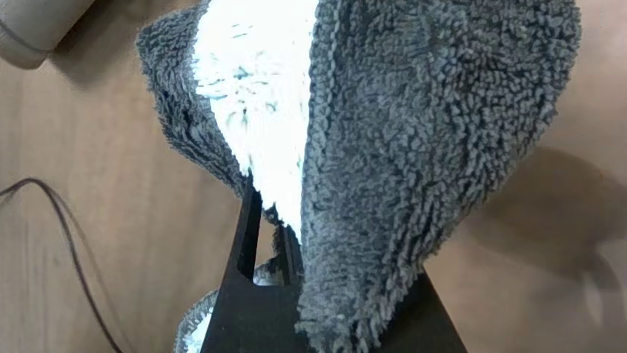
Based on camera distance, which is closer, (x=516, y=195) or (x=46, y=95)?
(x=516, y=195)

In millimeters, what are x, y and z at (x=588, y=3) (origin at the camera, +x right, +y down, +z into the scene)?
(127, -80, 228)

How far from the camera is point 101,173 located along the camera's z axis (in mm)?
497

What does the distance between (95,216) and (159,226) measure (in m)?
0.120

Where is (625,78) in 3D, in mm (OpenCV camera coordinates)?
(141, -45, 227)

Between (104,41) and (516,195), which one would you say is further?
(104,41)

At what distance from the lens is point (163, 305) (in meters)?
0.488

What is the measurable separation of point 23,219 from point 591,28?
2.269 feet

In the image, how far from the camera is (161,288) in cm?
48.2

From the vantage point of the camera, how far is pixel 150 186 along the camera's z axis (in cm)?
45.1

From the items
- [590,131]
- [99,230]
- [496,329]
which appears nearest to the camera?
[590,131]

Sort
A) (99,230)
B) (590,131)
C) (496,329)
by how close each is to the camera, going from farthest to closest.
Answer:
(99,230), (496,329), (590,131)

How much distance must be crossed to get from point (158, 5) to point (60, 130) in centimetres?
23.7

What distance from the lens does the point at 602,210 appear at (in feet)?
0.812

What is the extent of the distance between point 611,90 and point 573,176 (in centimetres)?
4.5

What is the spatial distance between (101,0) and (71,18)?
0.069 m

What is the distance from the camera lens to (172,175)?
43.0 cm

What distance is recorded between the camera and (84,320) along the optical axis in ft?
1.960

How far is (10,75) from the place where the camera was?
574mm

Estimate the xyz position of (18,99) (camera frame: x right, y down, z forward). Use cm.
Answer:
(-37.9, -9.8, 57.4)

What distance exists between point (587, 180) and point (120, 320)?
1.627ft

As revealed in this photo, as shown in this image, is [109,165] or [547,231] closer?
[547,231]

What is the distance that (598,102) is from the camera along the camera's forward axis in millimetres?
235
